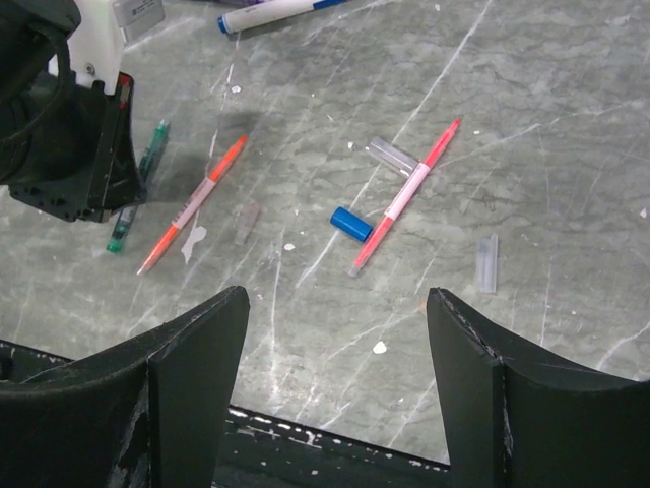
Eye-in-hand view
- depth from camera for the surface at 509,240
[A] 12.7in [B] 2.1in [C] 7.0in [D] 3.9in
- A
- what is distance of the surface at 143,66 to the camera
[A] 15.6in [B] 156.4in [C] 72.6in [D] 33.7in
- A
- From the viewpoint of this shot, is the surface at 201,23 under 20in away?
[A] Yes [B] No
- A
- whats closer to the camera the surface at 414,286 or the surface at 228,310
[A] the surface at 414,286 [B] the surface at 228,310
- B
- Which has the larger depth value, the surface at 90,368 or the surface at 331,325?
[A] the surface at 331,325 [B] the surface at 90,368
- A
